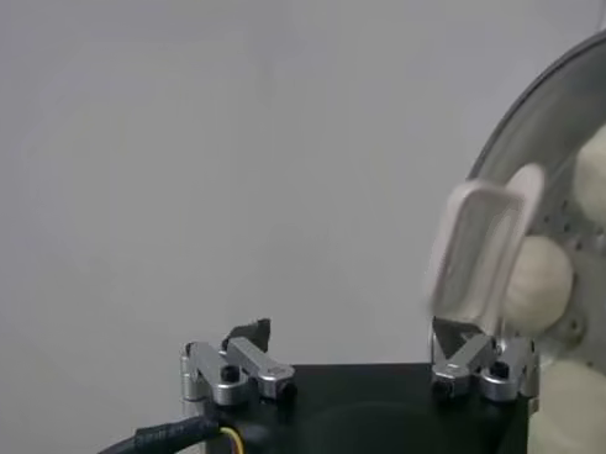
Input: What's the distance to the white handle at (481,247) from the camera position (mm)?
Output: Approx. 243 mm
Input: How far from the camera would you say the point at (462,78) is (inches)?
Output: Approx. 22.6 in
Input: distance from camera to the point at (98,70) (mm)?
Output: Approx. 584 mm
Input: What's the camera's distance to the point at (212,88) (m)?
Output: Approx. 0.583 m
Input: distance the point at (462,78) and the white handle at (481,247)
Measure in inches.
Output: Approx. 16.5 in
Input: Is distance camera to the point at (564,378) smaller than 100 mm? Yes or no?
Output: No
